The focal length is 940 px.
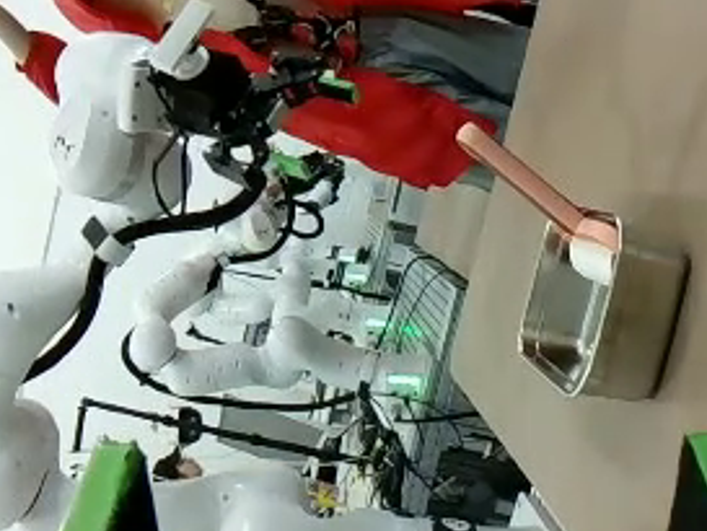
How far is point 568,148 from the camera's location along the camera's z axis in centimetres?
95.3

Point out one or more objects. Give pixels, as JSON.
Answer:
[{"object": "pan", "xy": [602, 317]}]

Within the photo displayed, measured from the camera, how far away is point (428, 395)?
2.124 metres

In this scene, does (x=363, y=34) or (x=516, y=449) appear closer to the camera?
(x=516, y=449)

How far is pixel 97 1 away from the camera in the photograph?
173.5 centimetres

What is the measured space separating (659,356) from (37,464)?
0.712m

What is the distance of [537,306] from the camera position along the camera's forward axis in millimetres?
769

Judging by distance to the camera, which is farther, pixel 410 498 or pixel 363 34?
pixel 410 498

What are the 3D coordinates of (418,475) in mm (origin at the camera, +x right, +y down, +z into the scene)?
(146, 490, 2157)

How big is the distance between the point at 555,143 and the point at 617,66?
0.538 feet

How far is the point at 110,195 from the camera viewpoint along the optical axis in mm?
965

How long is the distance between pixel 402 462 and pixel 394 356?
287 millimetres

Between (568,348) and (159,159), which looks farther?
(159,159)

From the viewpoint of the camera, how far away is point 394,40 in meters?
1.804

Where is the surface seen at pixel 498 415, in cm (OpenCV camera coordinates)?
(15.1, 15.9, 97.4)

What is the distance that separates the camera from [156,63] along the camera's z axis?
837 mm

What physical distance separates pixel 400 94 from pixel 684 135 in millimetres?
1083

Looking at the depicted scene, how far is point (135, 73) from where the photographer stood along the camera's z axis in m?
0.875
